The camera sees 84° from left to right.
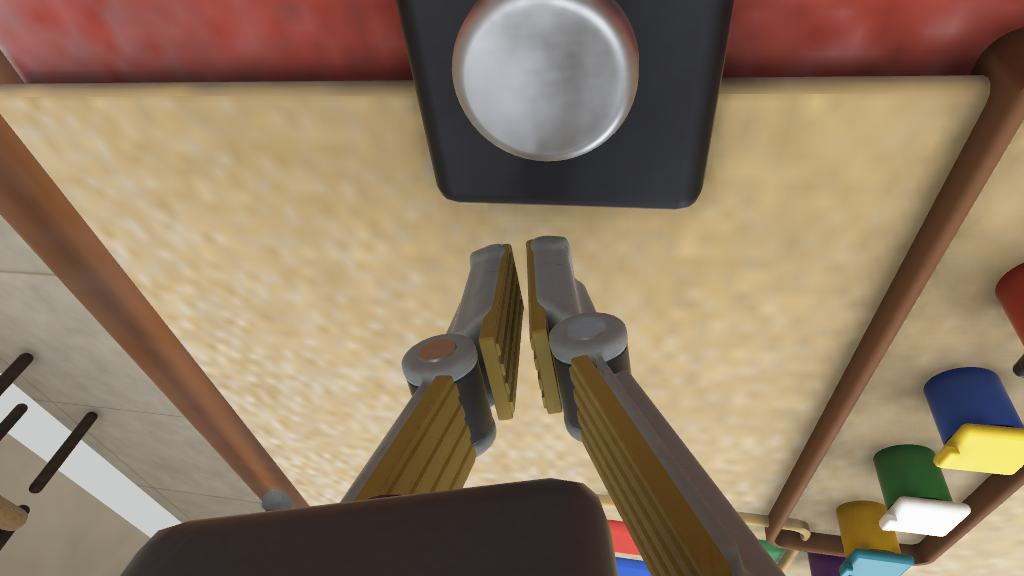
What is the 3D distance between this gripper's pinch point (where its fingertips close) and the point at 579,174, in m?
0.043

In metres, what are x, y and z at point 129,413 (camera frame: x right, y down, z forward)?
(-1.589, 0.521, 2.387)

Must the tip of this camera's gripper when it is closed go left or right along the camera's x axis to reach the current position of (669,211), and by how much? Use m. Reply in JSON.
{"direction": "right", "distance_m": 0.051}

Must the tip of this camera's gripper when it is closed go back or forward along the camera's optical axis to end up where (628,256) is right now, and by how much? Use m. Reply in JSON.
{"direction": "forward", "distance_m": 0.044}

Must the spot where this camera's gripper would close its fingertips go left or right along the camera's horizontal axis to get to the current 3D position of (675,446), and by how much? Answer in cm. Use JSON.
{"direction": "right", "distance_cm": 2.4}

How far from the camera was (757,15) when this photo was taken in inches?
6.41

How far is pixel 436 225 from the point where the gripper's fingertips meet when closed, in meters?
0.066

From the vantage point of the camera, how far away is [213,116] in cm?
20.4

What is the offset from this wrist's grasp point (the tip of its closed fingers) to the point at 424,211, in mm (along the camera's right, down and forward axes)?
(-37, -32, 46)

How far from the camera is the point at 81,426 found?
2.370 meters

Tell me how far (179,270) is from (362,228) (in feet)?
0.349

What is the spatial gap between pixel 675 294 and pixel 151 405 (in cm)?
260.0

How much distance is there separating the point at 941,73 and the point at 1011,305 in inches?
3.23

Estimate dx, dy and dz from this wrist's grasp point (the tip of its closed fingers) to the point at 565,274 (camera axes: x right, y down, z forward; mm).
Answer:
(11, -6, -18)

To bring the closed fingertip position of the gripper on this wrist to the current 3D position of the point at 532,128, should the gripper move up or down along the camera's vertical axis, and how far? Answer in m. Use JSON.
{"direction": "up", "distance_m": 0.042}

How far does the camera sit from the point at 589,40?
0.124m

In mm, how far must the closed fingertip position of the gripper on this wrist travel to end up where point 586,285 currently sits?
65

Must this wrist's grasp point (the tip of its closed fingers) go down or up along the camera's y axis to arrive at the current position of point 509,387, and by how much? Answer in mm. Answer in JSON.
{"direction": "down", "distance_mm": 21}

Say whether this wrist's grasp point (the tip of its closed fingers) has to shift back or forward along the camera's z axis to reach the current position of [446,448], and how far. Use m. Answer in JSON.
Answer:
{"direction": "back", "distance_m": 0.057}

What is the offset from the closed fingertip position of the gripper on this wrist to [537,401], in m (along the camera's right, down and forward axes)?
(0.010, 0.056, 0.126)
